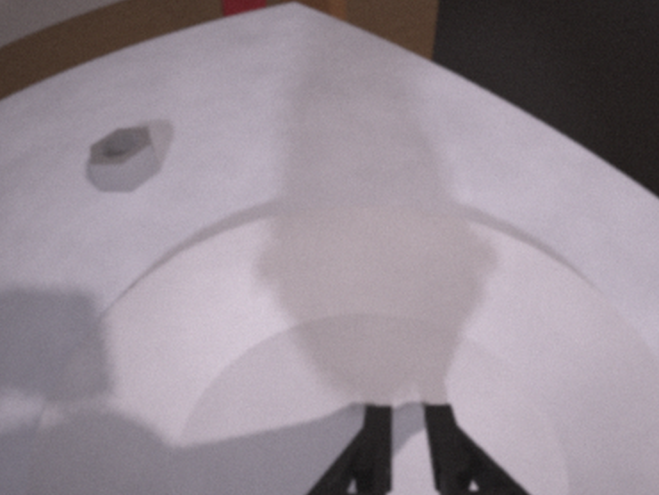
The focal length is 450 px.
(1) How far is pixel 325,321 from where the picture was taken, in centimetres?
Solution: ~17.5 centimetres
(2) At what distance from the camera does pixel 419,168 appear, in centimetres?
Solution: ~24.9 centimetres
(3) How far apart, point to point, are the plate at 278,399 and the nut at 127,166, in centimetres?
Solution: ~15.8 centimetres
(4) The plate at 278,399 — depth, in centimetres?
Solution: ~15.3 centimetres
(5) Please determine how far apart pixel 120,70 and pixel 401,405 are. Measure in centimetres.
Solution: ~38.8 centimetres
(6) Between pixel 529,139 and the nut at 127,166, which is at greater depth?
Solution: pixel 529,139
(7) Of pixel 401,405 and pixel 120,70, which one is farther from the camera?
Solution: pixel 120,70
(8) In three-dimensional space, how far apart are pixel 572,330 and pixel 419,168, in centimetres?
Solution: ~12.9 centimetres
